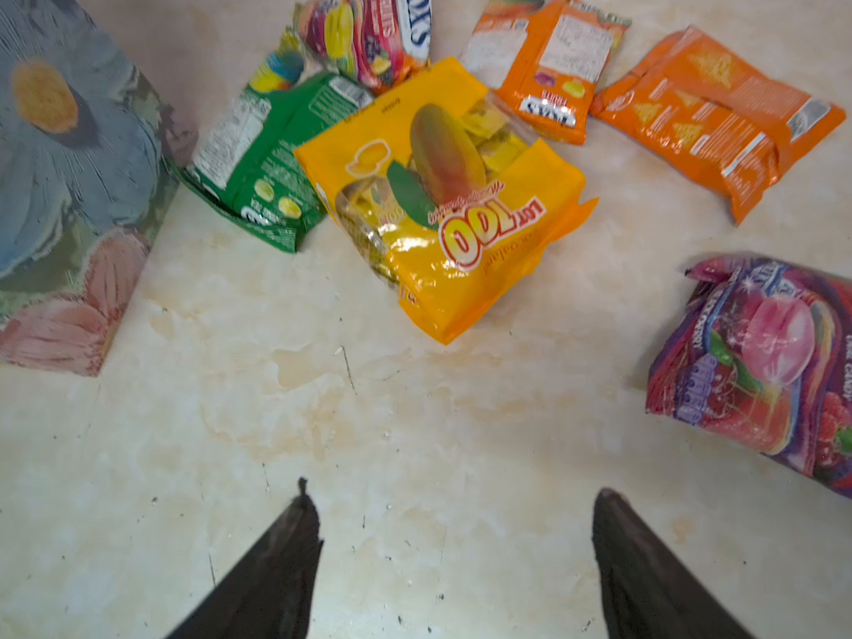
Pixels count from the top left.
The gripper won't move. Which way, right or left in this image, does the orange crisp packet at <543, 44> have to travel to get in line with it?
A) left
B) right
A)
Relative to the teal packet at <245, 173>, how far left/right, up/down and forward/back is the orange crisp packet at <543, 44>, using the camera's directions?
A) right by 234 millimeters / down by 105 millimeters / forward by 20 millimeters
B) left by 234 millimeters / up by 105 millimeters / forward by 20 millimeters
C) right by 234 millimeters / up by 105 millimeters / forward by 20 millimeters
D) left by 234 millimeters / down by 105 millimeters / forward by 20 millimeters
C)
